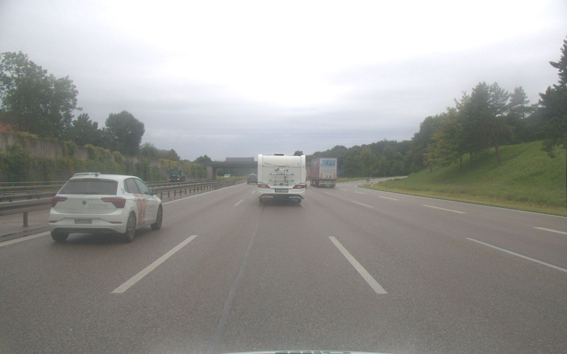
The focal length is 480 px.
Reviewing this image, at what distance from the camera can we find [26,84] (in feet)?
208

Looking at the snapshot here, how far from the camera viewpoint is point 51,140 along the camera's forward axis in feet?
204

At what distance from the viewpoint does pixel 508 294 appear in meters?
6.30

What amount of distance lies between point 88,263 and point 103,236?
31.5 inches

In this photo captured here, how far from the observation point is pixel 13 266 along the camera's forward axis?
25.2ft

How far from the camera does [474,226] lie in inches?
591

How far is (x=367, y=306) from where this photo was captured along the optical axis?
5613mm

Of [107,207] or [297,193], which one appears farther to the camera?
[297,193]

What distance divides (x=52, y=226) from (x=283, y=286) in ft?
14.4

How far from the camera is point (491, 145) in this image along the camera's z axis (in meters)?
71.0

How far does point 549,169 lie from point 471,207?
25.4 meters

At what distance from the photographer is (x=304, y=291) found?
631cm

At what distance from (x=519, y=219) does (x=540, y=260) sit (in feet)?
32.9

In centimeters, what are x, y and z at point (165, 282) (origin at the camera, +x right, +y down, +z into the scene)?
(-174, 147, 677)

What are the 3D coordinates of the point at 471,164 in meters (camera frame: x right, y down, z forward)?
(26.80, -1.40, 69.86)

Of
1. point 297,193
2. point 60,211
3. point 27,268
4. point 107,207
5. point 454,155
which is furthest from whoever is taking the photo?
point 454,155

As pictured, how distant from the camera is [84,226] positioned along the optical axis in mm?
8361

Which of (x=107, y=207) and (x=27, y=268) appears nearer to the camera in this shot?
(x=27, y=268)

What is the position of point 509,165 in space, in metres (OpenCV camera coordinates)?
(25.44, -1.00, 54.86)

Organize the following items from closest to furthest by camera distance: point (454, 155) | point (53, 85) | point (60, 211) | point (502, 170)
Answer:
point (60, 211) → point (502, 170) → point (454, 155) → point (53, 85)

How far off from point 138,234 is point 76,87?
2761 inches

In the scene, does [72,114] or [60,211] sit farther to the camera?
[72,114]

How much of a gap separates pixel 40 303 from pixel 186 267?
102 inches
